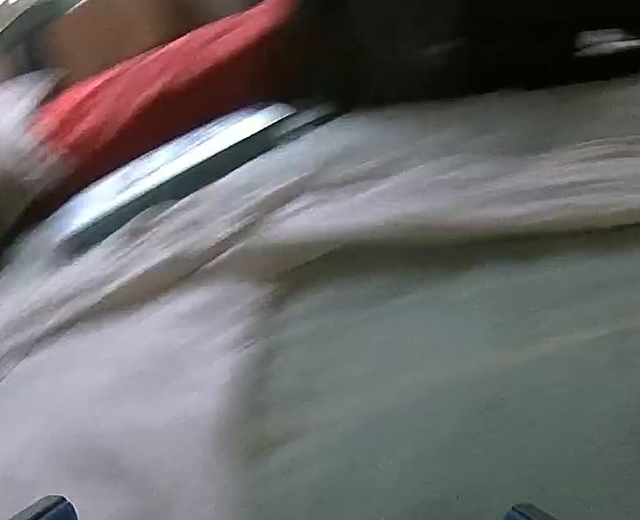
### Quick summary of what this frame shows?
A motion-blurred view of rumpled pale cloth over a grey-green surface, with a red item, a flat shiny object and something dark toward the top.

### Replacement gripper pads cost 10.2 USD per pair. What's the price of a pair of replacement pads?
10.2 USD

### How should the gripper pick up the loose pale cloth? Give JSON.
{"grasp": "pinch a raised fold", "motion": "lift slowly", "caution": "avoid dragging nearby items along with it"}

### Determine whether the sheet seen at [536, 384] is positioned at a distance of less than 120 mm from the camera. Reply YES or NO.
NO.

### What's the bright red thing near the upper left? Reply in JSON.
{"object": "red fabric item, exact type unclear from the blur"}

